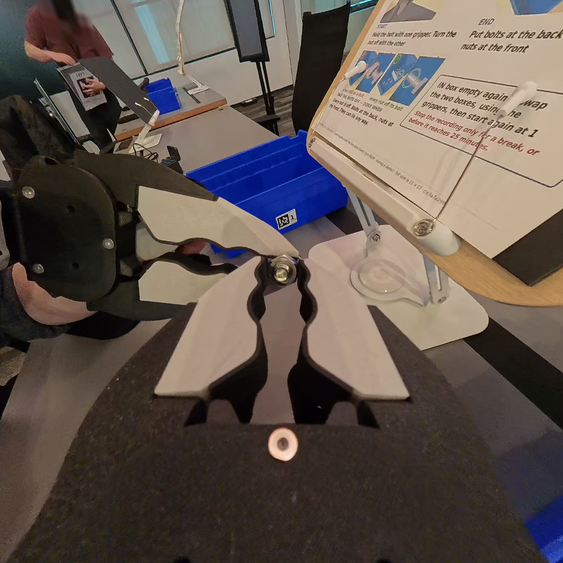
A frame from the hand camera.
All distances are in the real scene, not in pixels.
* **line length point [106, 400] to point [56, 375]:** 421 mm
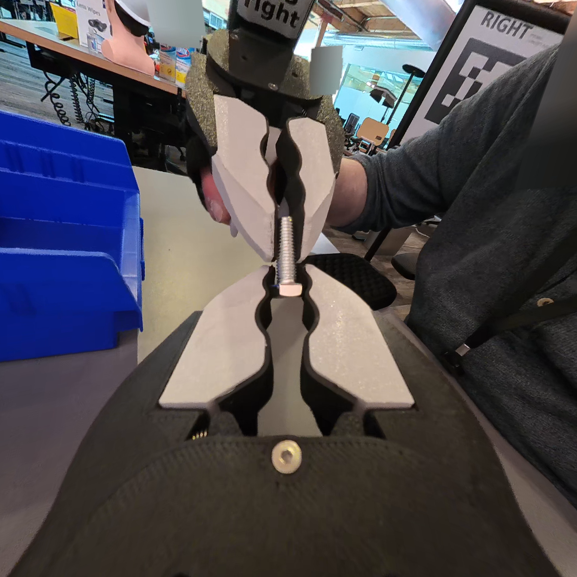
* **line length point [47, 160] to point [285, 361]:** 313 mm
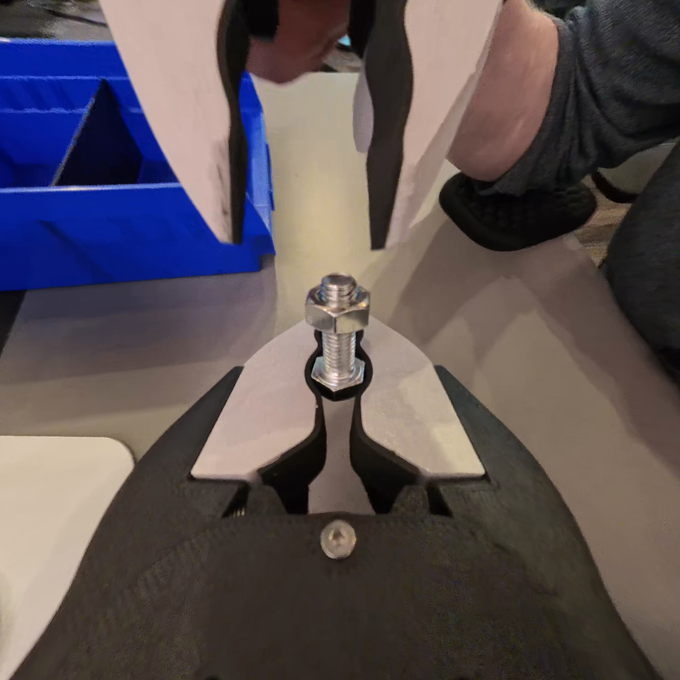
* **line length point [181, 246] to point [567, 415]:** 347 mm
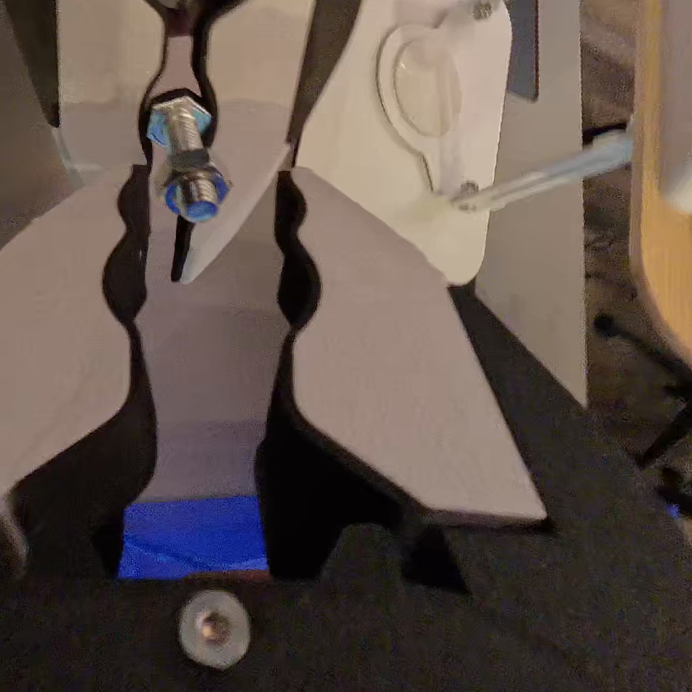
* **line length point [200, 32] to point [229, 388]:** 192 mm
